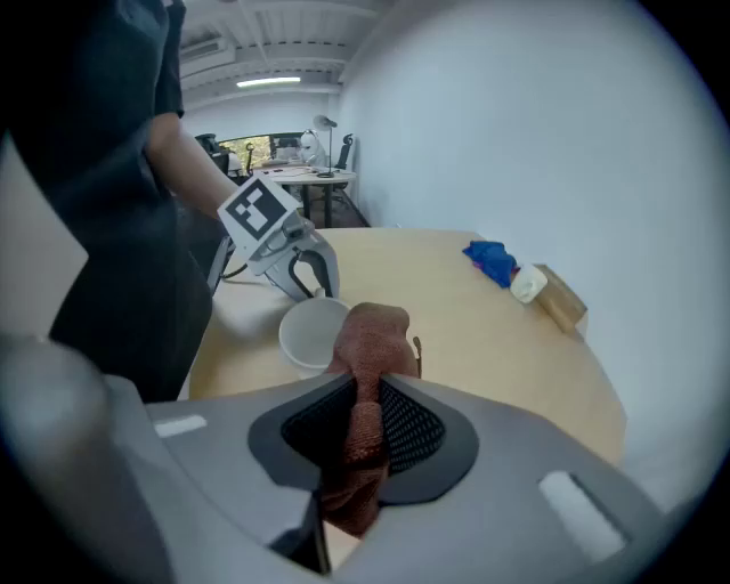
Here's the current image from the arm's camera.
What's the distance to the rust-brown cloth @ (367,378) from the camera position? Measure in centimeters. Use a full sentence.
The rust-brown cloth @ (367,378) has a depth from the camera of 10.8 cm.
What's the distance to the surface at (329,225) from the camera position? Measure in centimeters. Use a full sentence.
The surface at (329,225) has a depth from the camera of 191.7 cm.
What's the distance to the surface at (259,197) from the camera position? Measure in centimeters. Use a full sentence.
The surface at (259,197) has a depth from the camera of 16.3 cm.
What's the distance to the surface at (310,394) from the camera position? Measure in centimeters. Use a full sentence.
The surface at (310,394) has a depth from the camera of 7.5 cm.
